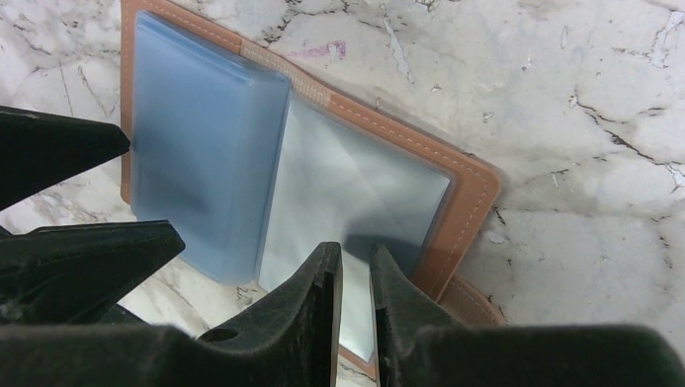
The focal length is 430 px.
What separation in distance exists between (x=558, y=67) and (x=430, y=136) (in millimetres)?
40

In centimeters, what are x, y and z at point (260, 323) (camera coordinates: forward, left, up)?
(7.9, 1.5, -2.4)

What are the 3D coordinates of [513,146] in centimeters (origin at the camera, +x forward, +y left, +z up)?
(11.8, -4.8, 1.3)

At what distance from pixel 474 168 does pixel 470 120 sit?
1.4 cm

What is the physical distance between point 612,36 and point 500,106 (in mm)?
31

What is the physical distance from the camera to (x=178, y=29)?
160 millimetres

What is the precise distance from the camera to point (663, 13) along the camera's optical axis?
3.54 inches

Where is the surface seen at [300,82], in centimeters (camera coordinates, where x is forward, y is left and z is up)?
(14.6, 1.4, 3.7)

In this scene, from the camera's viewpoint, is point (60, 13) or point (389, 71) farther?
point (60, 13)

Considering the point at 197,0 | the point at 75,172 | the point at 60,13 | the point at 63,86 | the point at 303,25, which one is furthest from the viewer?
the point at 63,86

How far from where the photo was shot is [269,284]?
0.189 meters

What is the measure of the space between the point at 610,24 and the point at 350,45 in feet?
0.233

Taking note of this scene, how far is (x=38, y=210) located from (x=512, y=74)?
0.316 m

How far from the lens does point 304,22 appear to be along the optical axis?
0.457 ft

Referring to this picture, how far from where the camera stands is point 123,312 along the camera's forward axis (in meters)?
0.290

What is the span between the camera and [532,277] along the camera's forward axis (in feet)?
0.421

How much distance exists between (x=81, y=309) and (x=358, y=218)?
0.095m

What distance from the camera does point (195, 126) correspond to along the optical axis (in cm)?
16.0

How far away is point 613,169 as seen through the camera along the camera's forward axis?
0.348 feet

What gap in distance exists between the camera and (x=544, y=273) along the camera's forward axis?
126 millimetres

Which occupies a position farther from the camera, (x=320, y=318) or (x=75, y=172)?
(x=75, y=172)

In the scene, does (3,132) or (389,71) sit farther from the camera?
(3,132)

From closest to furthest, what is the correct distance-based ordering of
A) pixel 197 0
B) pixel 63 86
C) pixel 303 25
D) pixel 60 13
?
pixel 303 25 → pixel 197 0 → pixel 60 13 → pixel 63 86
